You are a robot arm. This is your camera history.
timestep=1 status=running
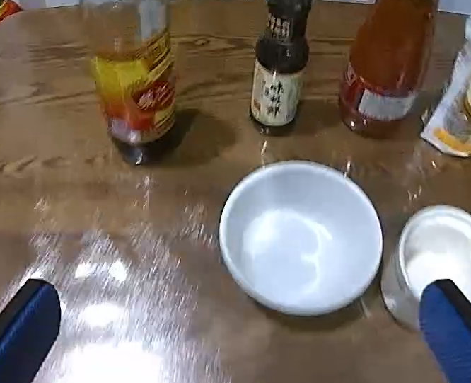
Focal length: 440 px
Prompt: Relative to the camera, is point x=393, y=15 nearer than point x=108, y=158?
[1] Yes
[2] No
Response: [1]

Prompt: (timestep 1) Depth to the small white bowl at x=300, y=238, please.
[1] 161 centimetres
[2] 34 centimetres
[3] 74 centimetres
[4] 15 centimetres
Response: [2]

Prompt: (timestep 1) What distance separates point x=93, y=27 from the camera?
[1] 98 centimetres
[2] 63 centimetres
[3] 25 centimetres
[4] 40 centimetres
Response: [3]

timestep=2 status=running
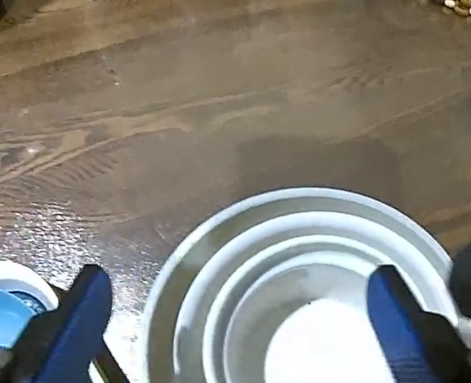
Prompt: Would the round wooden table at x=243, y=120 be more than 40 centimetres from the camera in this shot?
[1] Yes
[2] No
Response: [2]

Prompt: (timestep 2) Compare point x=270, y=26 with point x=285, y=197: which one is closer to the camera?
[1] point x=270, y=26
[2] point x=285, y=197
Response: [2]

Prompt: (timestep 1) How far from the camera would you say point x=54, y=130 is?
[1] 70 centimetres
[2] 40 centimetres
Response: [2]

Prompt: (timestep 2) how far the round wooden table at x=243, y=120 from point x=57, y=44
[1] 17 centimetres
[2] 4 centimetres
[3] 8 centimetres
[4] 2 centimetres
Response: [1]

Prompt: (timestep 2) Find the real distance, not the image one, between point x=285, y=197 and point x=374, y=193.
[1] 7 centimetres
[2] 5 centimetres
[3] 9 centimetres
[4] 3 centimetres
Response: [3]

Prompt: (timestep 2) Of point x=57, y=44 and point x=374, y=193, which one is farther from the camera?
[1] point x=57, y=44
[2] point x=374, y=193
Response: [1]

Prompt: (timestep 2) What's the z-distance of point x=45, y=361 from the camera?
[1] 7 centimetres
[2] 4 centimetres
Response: [1]

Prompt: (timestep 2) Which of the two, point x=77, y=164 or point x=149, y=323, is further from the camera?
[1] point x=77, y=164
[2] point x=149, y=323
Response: [1]

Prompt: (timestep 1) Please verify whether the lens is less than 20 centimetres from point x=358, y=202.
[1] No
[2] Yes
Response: [1]

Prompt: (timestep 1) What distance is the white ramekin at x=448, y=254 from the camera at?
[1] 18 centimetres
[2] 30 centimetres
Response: [2]

